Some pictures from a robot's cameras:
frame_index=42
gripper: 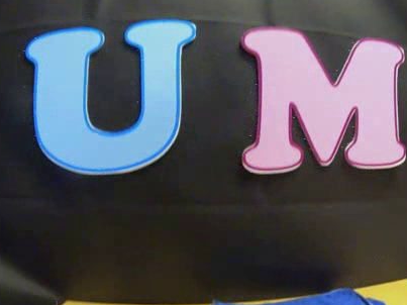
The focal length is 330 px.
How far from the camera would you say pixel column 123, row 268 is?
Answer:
~0.64 m
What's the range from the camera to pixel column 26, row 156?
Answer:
~0.59 m
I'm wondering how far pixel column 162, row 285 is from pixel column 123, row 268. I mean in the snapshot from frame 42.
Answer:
~0.09 m
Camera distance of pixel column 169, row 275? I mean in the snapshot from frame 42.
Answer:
~0.64 m
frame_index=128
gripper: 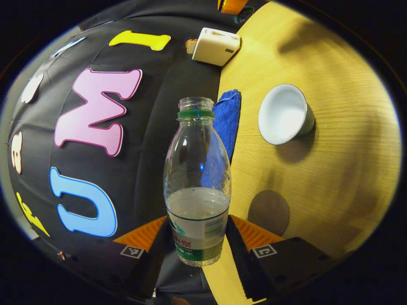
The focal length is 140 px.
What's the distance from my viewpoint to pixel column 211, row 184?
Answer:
~0.10 m
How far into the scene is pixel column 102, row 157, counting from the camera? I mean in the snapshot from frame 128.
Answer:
~0.36 m
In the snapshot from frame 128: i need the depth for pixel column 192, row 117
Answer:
~0.09 m
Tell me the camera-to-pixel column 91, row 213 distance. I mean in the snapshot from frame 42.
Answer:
~0.61 m
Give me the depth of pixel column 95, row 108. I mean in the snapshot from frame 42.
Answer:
~0.58 m
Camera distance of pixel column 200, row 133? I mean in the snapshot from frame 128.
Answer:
~0.10 m
